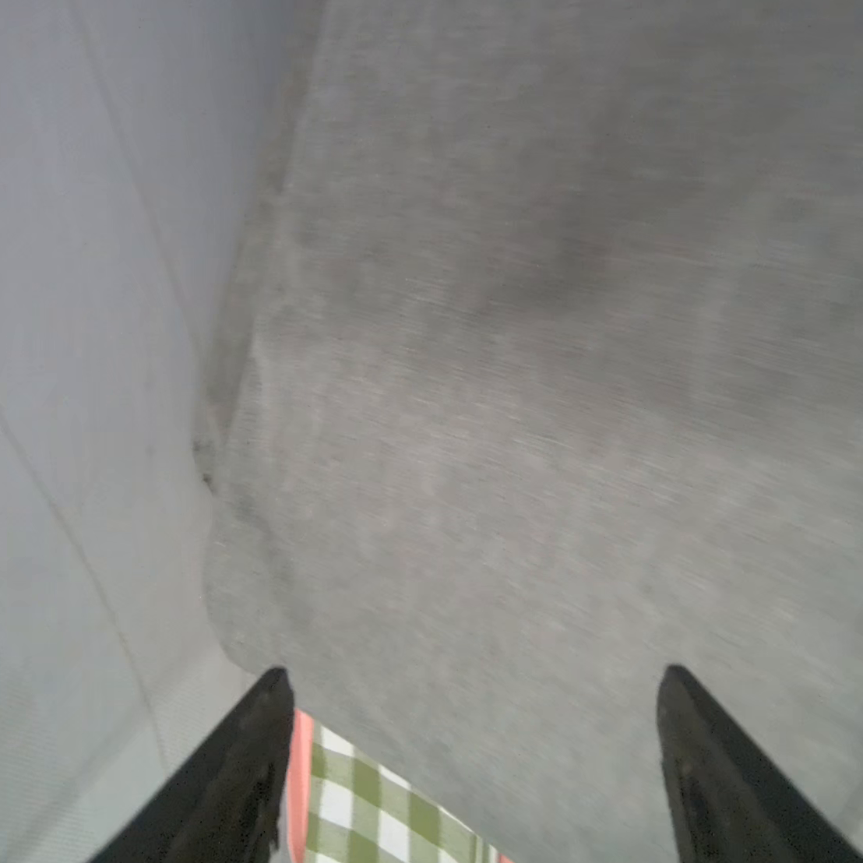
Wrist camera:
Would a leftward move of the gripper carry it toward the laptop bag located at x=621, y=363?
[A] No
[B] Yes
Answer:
[A] No
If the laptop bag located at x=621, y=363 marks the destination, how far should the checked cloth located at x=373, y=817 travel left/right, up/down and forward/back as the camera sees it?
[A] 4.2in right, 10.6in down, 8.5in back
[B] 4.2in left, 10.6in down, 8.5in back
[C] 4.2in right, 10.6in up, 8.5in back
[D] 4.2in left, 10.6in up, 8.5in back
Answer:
[C] 4.2in right, 10.6in up, 8.5in back
